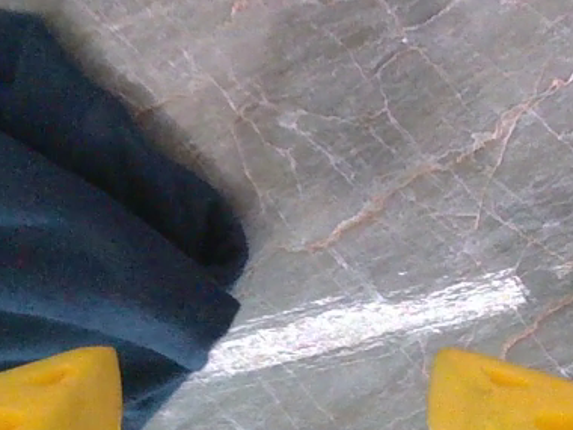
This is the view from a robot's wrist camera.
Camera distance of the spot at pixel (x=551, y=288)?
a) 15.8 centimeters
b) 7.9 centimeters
a)
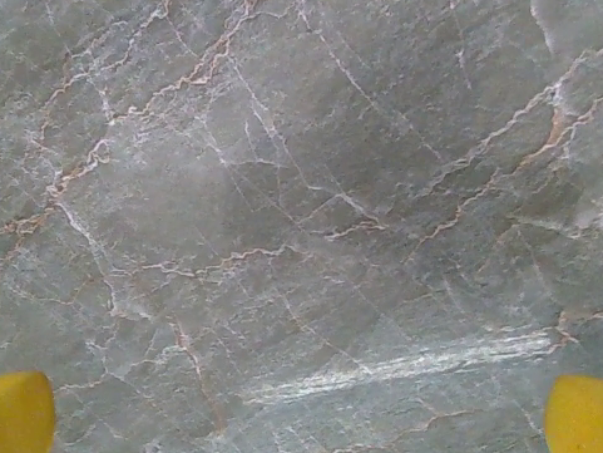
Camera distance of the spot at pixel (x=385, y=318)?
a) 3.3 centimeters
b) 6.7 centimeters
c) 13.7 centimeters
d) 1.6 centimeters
c)
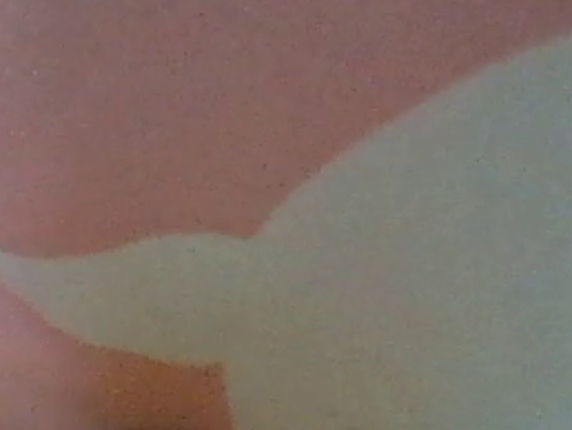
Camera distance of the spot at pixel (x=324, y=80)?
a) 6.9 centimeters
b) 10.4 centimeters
a)
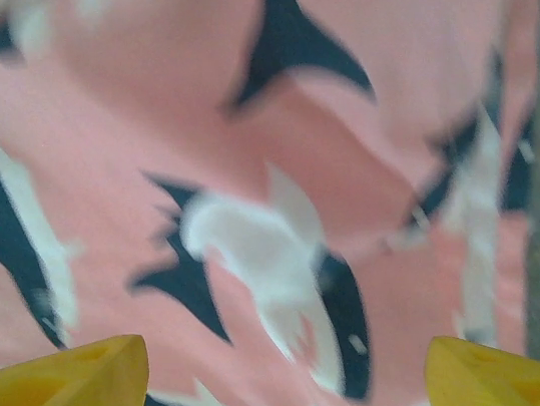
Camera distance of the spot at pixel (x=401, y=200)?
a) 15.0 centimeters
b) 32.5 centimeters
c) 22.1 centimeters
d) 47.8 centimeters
a)
